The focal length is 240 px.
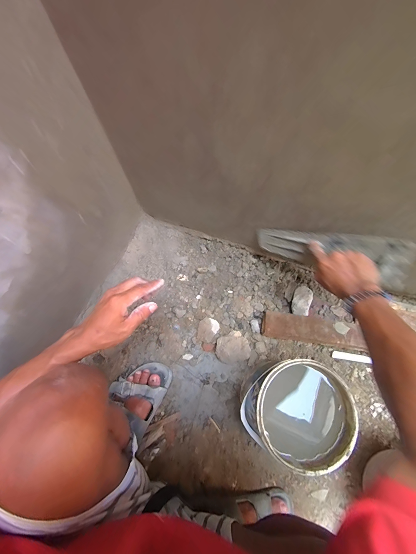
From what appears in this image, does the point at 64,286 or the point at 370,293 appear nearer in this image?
the point at 370,293

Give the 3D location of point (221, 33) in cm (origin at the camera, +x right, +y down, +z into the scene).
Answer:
(1.4, -25.6, 25.8)

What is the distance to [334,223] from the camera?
0.48 m

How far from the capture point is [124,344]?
0.64m

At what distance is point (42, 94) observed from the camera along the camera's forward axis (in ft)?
1.04

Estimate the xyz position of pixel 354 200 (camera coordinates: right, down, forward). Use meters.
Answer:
(0.248, -0.130, 0.415)

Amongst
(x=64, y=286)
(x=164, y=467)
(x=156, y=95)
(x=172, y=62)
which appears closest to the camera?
(x=172, y=62)

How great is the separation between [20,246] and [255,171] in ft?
1.33

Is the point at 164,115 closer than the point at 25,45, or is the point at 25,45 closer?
the point at 25,45

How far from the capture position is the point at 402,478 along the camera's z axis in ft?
0.72

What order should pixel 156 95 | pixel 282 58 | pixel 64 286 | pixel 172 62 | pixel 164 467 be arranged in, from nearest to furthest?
pixel 282 58 → pixel 172 62 → pixel 156 95 → pixel 64 286 → pixel 164 467

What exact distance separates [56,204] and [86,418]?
0.35 metres

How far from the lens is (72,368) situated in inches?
10.68

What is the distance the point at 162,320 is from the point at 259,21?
581mm

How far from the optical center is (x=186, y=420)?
1.956 feet

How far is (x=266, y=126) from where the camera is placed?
33.4 centimetres

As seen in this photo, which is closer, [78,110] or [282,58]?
[282,58]

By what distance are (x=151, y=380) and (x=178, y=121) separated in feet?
1.77

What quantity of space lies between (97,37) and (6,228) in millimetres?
281

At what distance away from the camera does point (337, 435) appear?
45.3cm

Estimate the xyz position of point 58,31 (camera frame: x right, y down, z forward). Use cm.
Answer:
(-18.6, -30.5, 30.3)

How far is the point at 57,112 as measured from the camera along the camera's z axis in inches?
13.38

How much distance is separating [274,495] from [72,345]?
52.9cm
